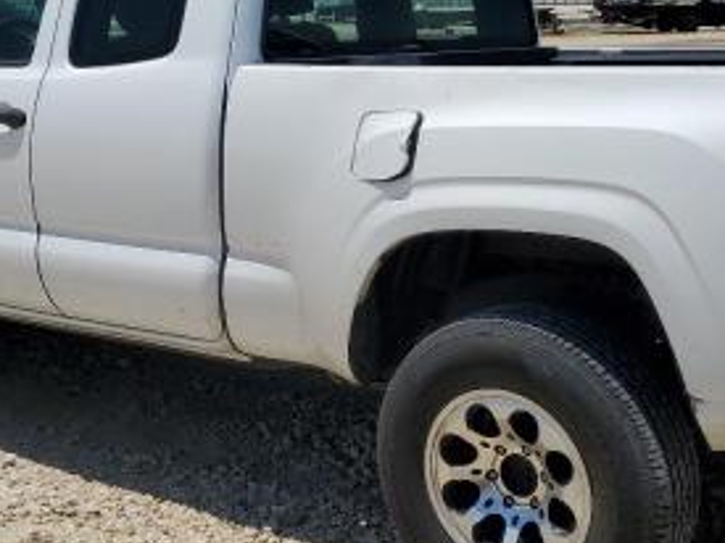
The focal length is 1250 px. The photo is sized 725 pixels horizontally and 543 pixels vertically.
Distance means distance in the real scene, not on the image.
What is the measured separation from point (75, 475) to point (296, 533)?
935 millimetres

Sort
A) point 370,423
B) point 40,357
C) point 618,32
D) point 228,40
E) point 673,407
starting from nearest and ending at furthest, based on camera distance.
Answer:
1. point 673,407
2. point 228,40
3. point 370,423
4. point 40,357
5. point 618,32

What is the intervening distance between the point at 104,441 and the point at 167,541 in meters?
0.90

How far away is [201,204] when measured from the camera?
141 inches

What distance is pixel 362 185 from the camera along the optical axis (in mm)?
3230

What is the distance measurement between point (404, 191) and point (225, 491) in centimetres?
150

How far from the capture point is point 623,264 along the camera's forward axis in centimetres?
298

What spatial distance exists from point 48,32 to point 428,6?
1.30m

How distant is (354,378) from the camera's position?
3447 mm

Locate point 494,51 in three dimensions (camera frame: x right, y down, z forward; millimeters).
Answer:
(444, -742, 4170)

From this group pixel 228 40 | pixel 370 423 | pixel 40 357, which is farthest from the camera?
pixel 40 357

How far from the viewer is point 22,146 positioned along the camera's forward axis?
4.04 m

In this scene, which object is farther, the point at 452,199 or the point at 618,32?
the point at 618,32

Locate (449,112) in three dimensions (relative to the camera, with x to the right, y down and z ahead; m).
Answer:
(0.22, -0.40, 3.09)

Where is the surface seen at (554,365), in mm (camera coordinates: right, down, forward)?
(453, 220, 2929)

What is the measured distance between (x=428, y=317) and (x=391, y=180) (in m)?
0.55

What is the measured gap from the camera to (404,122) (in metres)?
3.15

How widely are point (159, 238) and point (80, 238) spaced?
0.36 meters

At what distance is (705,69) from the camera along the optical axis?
275 cm

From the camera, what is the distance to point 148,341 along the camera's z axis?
3.91 metres

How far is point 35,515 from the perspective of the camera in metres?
4.06

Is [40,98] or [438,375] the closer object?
[438,375]

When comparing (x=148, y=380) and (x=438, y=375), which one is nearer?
(x=438, y=375)
